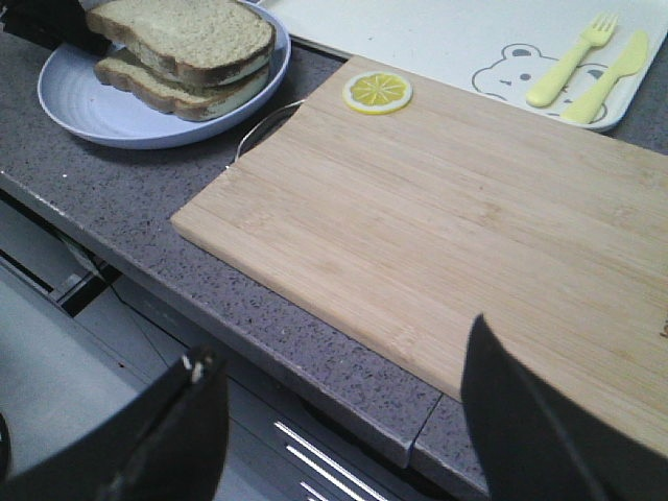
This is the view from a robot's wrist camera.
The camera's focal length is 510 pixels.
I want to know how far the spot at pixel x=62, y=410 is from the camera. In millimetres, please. 1071 millimetres
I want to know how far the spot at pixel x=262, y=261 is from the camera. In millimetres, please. 337 millimetres
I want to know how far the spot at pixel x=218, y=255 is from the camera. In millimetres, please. 353 millimetres
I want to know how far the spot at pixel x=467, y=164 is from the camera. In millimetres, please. 379 millimetres
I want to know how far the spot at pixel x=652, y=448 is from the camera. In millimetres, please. 250 millimetres
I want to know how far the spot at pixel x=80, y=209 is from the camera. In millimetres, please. 397 millimetres
